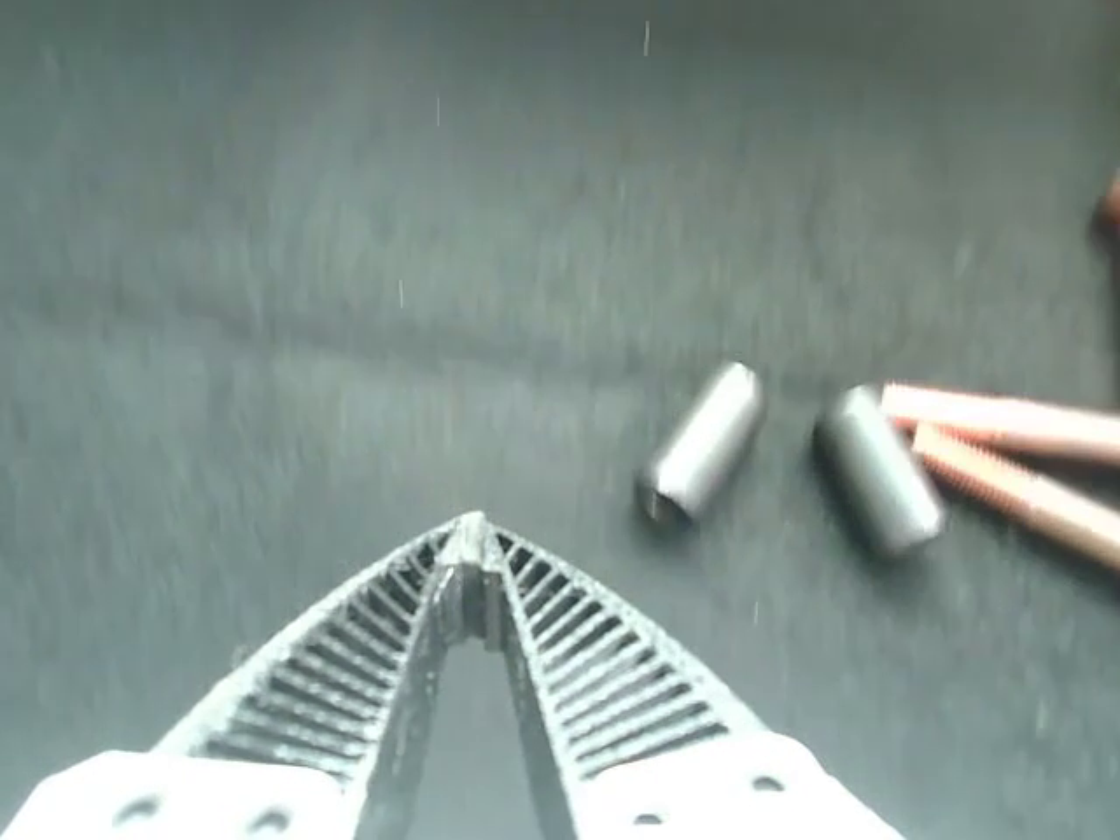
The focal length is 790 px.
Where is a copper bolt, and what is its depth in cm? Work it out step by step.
Pixel: (1040, 503)
Endpoints: (1010, 515), (1031, 471)
Size in the image = sqrt((1031 - 1010)^2 + (515 - 471)^2) = 49 px
Real size: about 1.1 cm
Depth = focal length * real size / size in the image = 790 * 1.1 / 49 = 17.7 cm
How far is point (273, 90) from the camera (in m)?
0.240
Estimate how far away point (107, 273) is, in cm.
20.6
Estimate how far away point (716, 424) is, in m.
0.169
